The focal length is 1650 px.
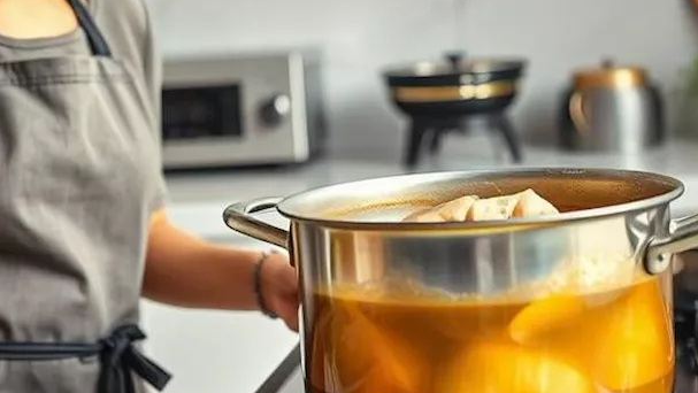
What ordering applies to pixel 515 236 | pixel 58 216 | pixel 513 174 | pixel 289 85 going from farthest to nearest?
pixel 289 85, pixel 58 216, pixel 513 174, pixel 515 236

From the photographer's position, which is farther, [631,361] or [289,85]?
[289,85]

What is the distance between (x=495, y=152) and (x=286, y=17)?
474 millimetres

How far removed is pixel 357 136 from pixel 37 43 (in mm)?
1552

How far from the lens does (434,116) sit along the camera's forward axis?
2.71 m

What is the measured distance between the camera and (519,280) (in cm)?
95

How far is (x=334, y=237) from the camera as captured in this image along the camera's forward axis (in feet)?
3.26

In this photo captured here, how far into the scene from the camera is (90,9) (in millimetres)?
1665

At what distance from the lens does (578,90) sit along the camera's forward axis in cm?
280

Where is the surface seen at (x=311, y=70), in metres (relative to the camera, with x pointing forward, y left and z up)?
(2.81, 0.06, 0.21)

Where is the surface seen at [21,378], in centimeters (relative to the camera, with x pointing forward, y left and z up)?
(157, 31, -18)

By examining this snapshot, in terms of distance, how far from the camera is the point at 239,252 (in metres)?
1.59

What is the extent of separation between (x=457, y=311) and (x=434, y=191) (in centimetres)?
22

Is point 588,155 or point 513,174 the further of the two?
point 588,155

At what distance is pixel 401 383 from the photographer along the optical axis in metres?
0.99

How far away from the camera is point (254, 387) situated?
2524 millimetres

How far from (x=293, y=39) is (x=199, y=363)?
791 mm

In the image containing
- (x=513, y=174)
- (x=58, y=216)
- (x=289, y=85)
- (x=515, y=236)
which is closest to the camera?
(x=515, y=236)

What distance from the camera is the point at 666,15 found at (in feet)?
9.93

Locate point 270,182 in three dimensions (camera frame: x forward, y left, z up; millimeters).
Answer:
(2723, 129, 24)

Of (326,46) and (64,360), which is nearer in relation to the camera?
(64,360)

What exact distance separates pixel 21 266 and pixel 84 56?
218 millimetres

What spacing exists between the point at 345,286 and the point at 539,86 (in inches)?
83.0
